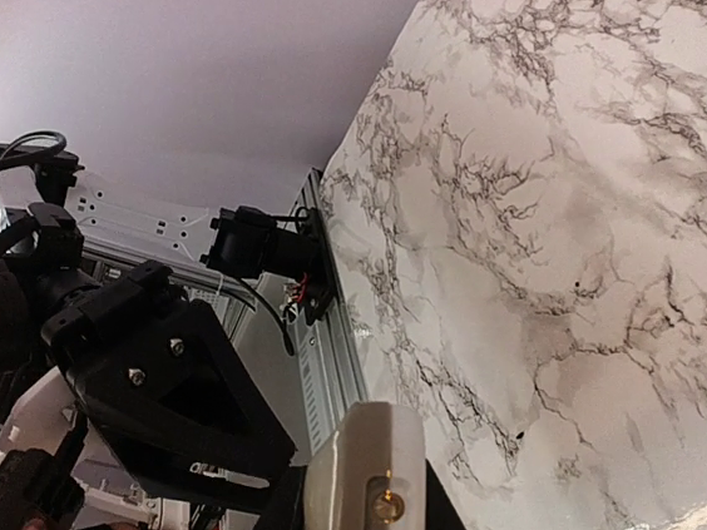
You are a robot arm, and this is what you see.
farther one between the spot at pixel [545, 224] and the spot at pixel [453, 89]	spot at pixel [453, 89]
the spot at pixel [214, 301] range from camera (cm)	109.8
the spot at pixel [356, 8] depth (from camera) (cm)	56.9
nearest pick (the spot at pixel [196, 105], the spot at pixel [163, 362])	spot at pixel [163, 362]
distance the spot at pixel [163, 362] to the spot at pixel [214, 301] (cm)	99.2
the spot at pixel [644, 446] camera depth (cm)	15.4
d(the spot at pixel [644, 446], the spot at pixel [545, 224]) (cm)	14.5
